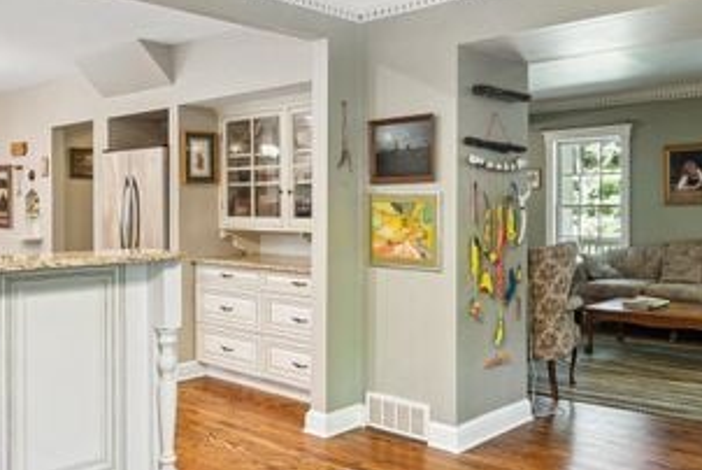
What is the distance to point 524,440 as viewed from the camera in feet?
13.4

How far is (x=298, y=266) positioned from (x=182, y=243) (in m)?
1.07

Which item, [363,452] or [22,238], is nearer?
[363,452]

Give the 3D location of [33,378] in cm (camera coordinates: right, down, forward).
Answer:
(-127, 57, 282)

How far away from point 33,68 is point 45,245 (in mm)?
1792

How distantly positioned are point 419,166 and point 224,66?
1.88m

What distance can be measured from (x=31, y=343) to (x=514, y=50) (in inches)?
115

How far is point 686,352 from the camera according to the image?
653 centimetres

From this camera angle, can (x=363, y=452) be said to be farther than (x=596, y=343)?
No

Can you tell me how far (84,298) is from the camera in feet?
9.75

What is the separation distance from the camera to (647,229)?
8078 millimetres

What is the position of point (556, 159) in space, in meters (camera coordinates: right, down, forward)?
(2.54, -0.94, 8.83)

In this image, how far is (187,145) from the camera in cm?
558

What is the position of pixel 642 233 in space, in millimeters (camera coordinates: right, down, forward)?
(3293, -20, 8113)

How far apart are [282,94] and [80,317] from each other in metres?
2.75

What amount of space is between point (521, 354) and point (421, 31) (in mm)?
2089

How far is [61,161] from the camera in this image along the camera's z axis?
6.86 m

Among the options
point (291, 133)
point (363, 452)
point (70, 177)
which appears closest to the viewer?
point (363, 452)

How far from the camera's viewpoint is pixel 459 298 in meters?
3.96

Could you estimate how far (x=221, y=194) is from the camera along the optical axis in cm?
586

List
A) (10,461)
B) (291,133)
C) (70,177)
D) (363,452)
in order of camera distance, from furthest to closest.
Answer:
(70,177)
(291,133)
(363,452)
(10,461)

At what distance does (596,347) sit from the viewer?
677 centimetres

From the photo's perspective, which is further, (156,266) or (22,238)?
(22,238)
